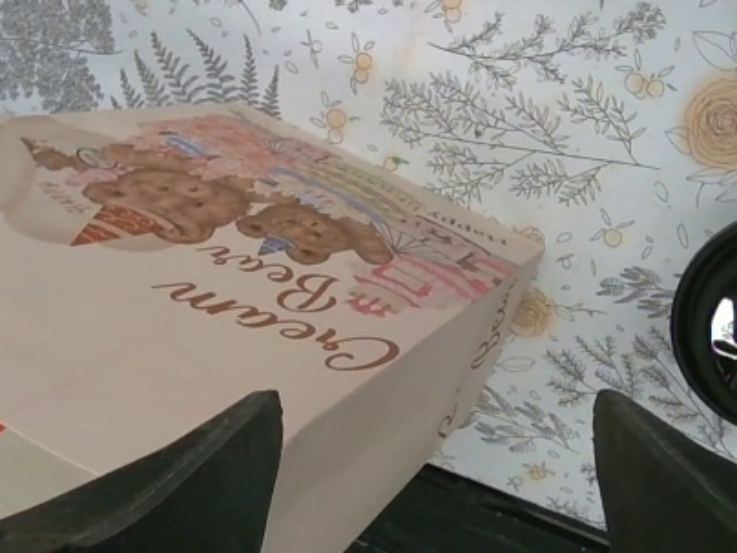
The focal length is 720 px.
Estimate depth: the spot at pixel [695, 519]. 84 millimetres
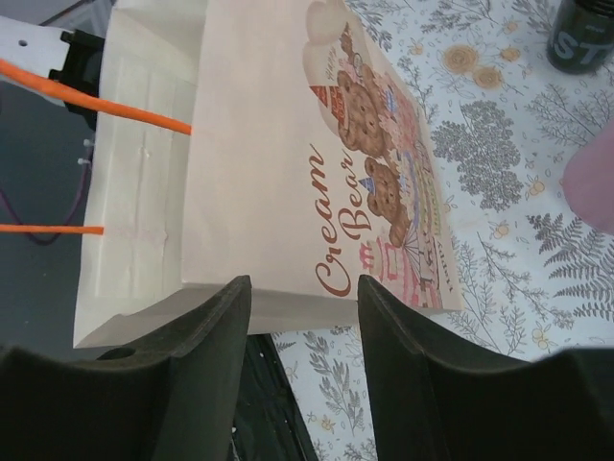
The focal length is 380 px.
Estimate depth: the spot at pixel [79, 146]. 546 millimetres
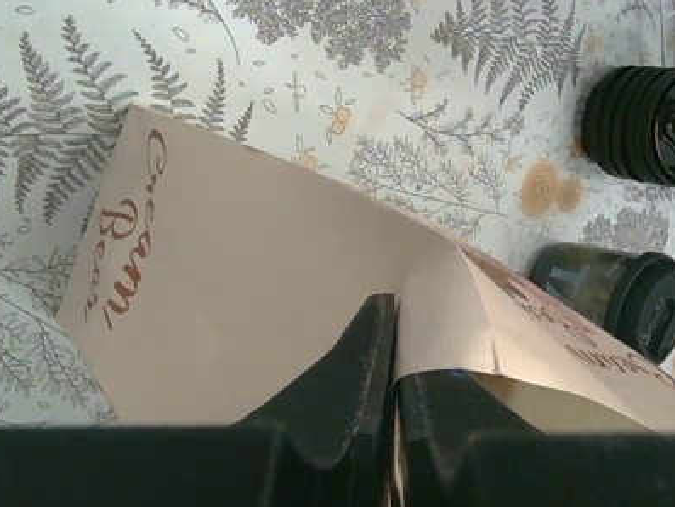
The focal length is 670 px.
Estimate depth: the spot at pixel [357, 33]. 382 millimetres
